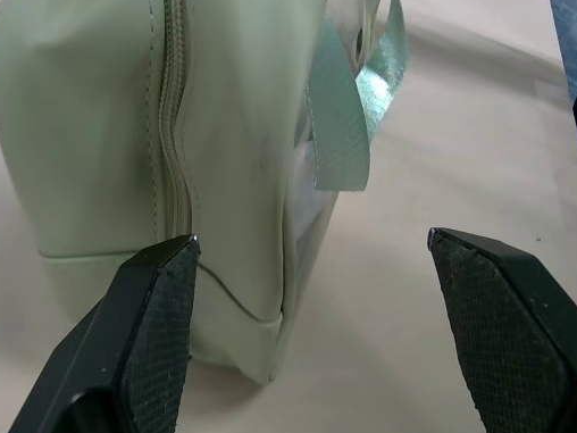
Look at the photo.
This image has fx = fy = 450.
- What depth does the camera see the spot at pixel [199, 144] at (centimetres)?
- Roughly 10.6 centimetres.
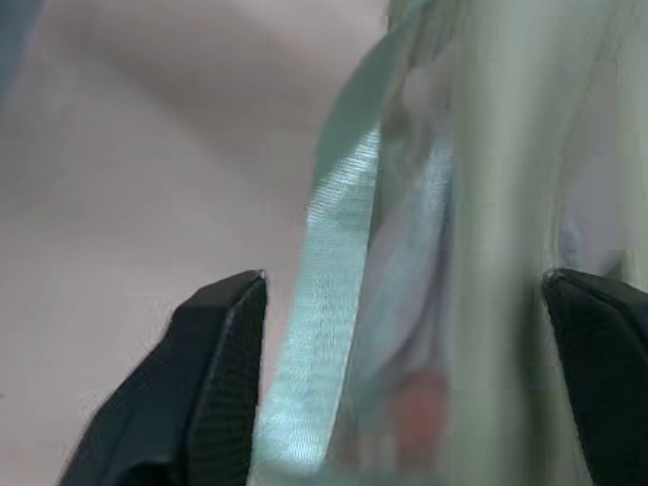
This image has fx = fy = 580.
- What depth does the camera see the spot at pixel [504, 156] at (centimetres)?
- Roughly 9.7 centimetres.
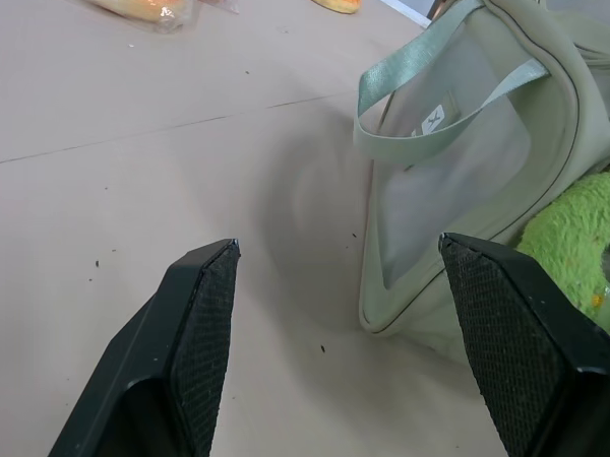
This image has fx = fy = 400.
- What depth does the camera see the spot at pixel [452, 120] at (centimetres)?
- Roughly 20.8 centimetres.
